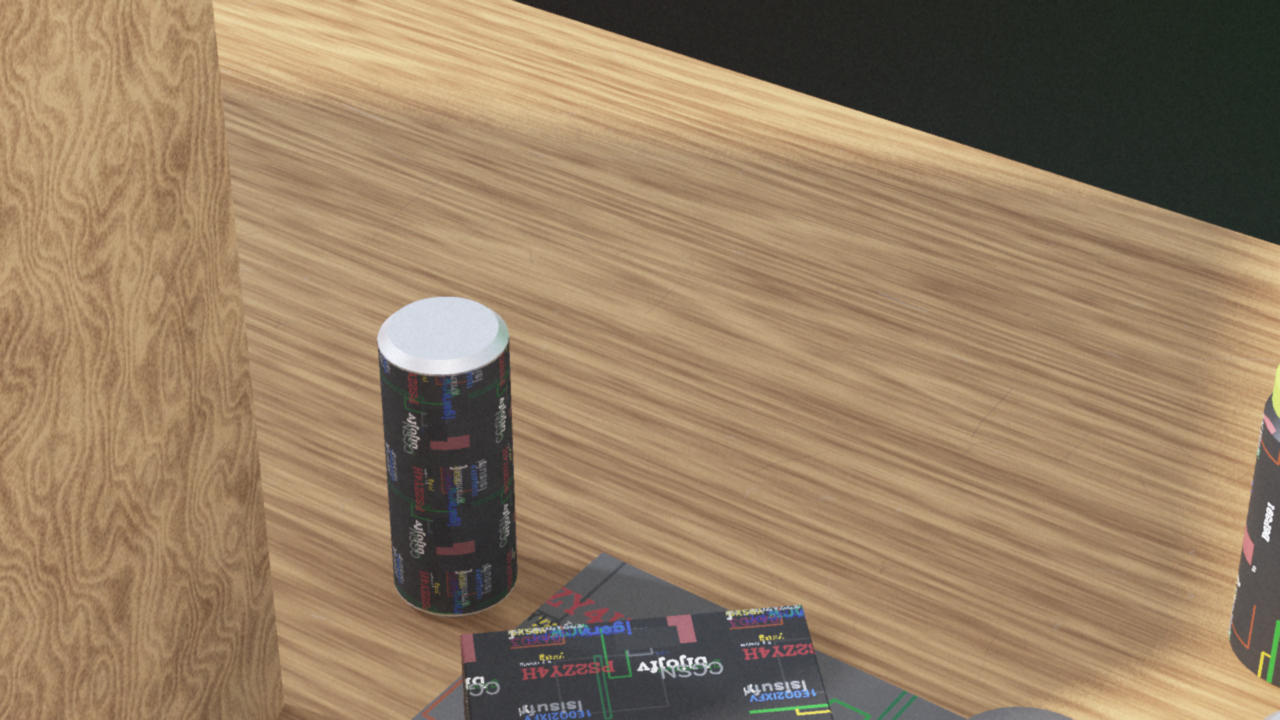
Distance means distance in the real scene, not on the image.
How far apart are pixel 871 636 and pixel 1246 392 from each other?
10.11 inches

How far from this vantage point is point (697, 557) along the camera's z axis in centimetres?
121.4

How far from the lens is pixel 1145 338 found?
1349mm

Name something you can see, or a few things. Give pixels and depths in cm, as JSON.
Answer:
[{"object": "can", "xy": [449, 455], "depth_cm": 112.6}]

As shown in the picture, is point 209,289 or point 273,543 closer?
point 209,289

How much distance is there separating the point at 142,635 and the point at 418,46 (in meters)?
0.683

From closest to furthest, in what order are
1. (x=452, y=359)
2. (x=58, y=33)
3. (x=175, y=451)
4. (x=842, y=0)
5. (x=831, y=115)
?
(x=58, y=33)
(x=175, y=451)
(x=452, y=359)
(x=831, y=115)
(x=842, y=0)

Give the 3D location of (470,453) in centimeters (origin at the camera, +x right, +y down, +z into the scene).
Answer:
(-6.9, 3.8, 112.8)

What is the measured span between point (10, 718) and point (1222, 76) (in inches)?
91.01

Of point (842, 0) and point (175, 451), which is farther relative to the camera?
point (842, 0)

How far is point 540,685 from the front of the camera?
1.035 metres

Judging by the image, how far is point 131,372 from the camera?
0.921m

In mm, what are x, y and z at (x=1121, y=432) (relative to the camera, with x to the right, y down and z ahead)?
(223, 34, 1287)

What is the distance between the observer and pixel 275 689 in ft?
3.675

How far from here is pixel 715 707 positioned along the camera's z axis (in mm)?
1025

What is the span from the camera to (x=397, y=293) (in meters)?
1.382

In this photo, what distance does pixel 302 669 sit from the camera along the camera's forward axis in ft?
3.789

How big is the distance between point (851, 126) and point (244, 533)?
56.3 centimetres
